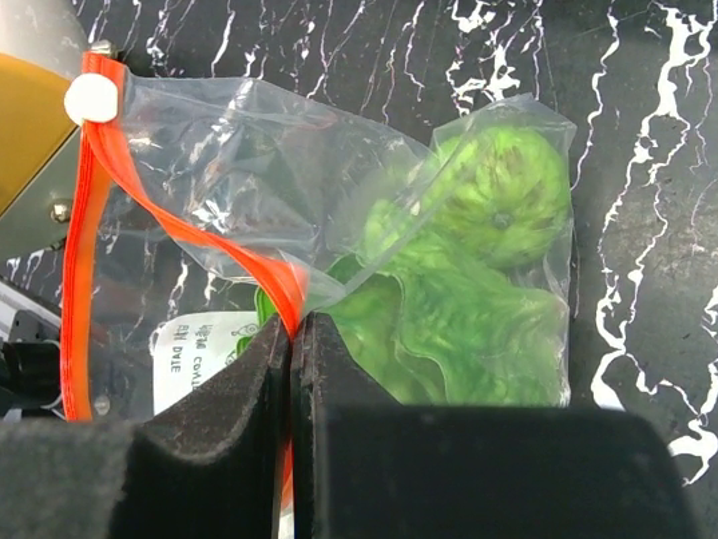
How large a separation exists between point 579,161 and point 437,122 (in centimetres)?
9.7

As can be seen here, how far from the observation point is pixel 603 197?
341 mm

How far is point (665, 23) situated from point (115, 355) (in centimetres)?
49.1

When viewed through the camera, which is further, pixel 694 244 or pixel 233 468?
pixel 694 244

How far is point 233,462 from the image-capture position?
60 millimetres

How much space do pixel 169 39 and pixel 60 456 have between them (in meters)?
0.580

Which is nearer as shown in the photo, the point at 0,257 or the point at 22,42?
the point at 22,42

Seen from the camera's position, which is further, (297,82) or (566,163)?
(297,82)

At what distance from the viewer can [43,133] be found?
1.392 ft

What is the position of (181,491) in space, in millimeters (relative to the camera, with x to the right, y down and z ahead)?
(-14, 17, 44)

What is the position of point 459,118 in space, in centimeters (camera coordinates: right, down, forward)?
(6.6, -10.1, 38.9)

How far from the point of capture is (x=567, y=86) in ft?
1.172

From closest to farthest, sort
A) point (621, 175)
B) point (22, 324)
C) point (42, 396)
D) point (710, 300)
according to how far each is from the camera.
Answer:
point (710, 300) < point (621, 175) < point (42, 396) < point (22, 324)

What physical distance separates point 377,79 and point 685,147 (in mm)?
205

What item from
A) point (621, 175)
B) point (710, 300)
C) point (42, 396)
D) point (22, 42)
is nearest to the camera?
point (710, 300)

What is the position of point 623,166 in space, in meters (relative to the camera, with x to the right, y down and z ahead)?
(0.151, -0.059, 0.338)

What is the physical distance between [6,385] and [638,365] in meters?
0.467

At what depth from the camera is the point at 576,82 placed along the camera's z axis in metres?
0.355

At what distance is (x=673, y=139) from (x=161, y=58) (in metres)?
0.441

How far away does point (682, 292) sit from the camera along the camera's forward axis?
1.041 feet

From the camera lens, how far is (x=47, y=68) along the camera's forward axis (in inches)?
15.60

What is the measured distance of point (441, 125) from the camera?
0.393m

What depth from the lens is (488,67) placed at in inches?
15.07
